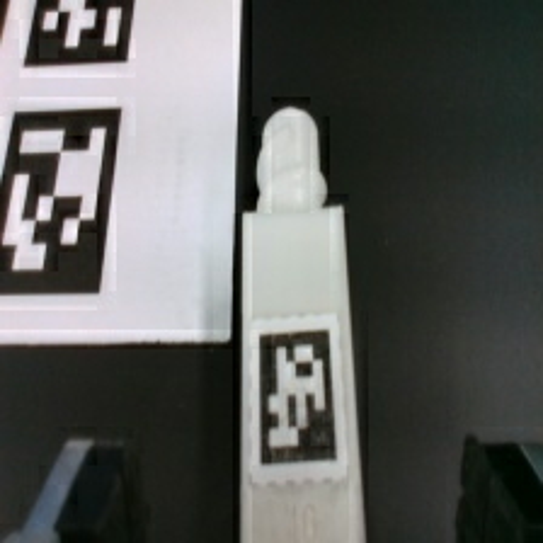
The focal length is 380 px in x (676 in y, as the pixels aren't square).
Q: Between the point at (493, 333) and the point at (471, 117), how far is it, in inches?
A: 2.1 in
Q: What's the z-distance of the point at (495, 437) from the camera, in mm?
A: 127 mm
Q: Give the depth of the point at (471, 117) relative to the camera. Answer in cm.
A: 15.8 cm
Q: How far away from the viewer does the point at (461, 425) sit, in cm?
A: 12.8 cm
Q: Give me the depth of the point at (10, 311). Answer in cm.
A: 14.6 cm
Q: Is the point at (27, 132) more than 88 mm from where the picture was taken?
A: Yes
